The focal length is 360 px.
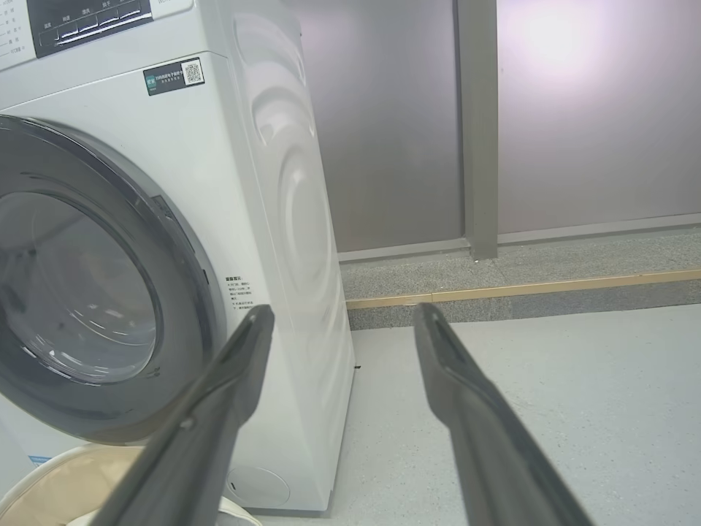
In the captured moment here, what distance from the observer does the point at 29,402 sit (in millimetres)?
539

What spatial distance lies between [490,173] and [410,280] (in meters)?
0.443

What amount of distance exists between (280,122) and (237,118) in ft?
0.475

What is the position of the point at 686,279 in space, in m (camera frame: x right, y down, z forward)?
(1.001, 0.049, 1.056)

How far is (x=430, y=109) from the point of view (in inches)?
48.03

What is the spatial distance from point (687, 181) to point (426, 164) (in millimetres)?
883

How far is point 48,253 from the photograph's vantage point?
51.1 centimetres

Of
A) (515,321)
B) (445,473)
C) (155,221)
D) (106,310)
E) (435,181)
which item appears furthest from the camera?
(435,181)

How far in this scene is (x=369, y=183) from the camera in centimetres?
133.0

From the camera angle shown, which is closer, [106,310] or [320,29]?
[106,310]

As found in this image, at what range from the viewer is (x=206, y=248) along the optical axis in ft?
1.470

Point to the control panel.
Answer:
(91, 14)

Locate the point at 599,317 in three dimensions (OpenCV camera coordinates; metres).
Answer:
(0.753, 0.165, 1.092)

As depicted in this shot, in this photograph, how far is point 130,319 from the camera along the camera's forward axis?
0.535 metres

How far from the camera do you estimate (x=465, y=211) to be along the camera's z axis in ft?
4.375

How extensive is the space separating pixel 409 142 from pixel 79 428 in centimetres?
117.6

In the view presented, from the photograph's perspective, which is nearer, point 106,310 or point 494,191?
point 106,310

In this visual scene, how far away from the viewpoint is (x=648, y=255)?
3.780 ft
